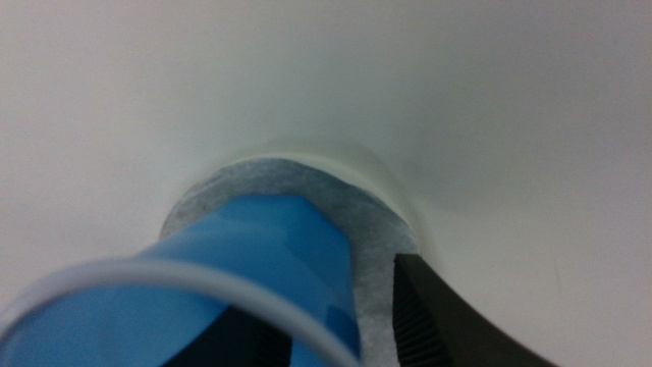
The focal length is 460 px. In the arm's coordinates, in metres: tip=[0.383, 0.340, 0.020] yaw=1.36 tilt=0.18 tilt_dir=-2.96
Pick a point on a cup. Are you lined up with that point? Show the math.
Cup: at (275, 254)
Where the gripper would land: (349, 287)
Gap right in the picture ≈ -0.019 m
Gap up in the picture ≈ 0.012 m
Picture right, in the arm's axes = (cos(yaw), sin(yaw)) = (cos(1.36), sin(1.36)) = (0.209, 0.978)
Picture up, in the arm's axes = (-sin(yaw), cos(yaw)) = (-0.978, 0.209)
Move = gap right · picture right + gap up · picture up = -0.019 · (0.209, 0.978) + 0.012 · (-0.978, 0.209) = (-0.016, -0.016) m
Target = tip + move = (0.383, 0.340) + (-0.016, -0.016) = (0.367, 0.324) m
Distance to move = √((-0.016)² + (-0.016)²) = 0.023 m
Lined up (within 0.02 m)? 0.023 ≥ 0.02, so no
